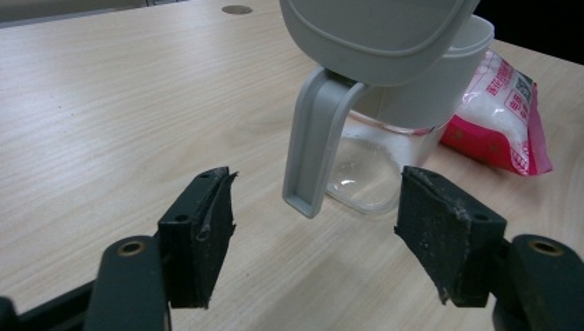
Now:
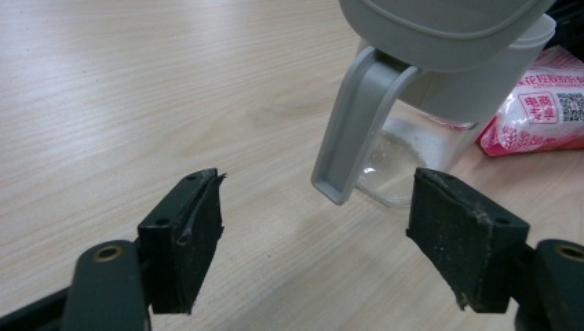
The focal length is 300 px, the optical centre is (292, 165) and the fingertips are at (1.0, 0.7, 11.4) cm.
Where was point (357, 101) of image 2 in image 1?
[314, 118]
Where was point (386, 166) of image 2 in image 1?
[356, 175]
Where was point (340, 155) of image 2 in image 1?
[305, 170]
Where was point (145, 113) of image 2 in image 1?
[121, 143]
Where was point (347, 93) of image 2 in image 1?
[303, 111]
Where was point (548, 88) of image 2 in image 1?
[507, 83]
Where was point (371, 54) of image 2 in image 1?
[321, 73]
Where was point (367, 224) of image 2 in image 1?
[343, 233]
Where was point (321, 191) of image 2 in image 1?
[293, 206]
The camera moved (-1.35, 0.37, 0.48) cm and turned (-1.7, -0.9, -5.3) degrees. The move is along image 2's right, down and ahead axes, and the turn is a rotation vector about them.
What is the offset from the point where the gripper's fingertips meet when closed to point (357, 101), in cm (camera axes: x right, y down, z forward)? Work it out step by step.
Match in image 1: (314, 118)
Lens distortion: small
With the camera's turn undone = (314, 118) rotated by (1.7, 0.9, 5.3) degrees = (324, 111)
Parallax in x = 324 − 357 = -33 px
Pixels from centre = 324 − 292 = 32 px
Depth = (focal length × move right − pixels from centre × move ahead) ÷ parallax = (300 × (-1.35) − 32 × 0.48) ÷ (-33) = (-405 − 15.36) ÷ (-33) = -420.36 ÷ (-33) = 12.7 cm
Right of the camera = (x − centre x) × depth ÷ focal length = (357 − 292) × 12.7 ÷ 300 = 2.8 cm
Down from the camera = (y − centre y) × depth ÷ focal length = (101 − 165) × 12.7 ÷ 300 = -2.7 cm
Offset = (right, down, depth) − fingertips = (2.8, -2.7, 12.7) − (1.0, 0.7, 11.4) = (1.8, -3.4, 1.3) cm
Between the fingers? no
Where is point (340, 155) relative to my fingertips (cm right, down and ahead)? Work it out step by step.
Match in image 1: (305, 170)
Lens distortion: small
With the camera's turn undone = (305, 170) rotated by (1.7, 0.9, 5.3) degrees = (310, 163)
Parallax in x = 310 − 340 = -30 px
Pixels from centre = 310 − 292 = 18 px
Depth = (focal length × move right − pixels from centre × move ahead) ÷ parallax = (300 × (-1.35) − 18 × 0.48) ÷ (-30) = (-405 − 8.64) ÷ (-30) = -413.64 ÷ (-30) = 13.8 cm
Right of the camera = (x − centre x) × depth ÷ focal length = (340 − 292) × 13.8 ÷ 300 = 2.2 cm
Down from the camera = (y − centre y) × depth ÷ focal length = (155 − 165) × 13.8 ÷ 300 = -0.5 cm
Offset = (right, down, depth) − fingertips = (2.2, -0.5, 13.8) − (1.0, 0.7, 11.4) = (1.2, -1.2, 2.4) cm
Between the fingers? no
